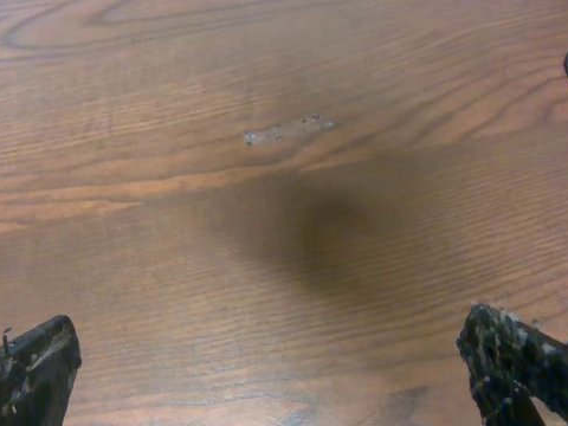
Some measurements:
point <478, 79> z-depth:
0.367 meters
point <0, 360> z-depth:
0.066 meters
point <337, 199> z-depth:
0.325 meters
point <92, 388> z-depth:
0.273 meters
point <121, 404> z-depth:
0.269 meters
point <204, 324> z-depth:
0.289 meters
